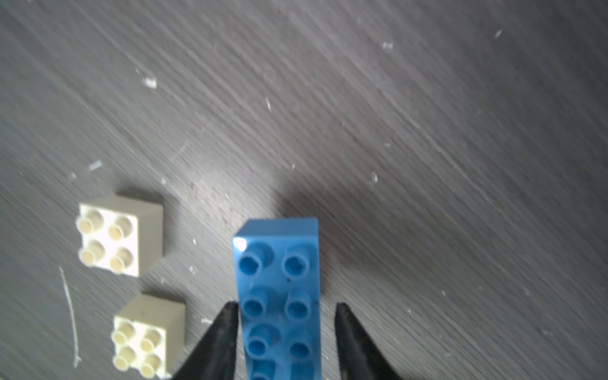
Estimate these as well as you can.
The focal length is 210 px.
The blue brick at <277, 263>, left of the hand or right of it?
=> Left.
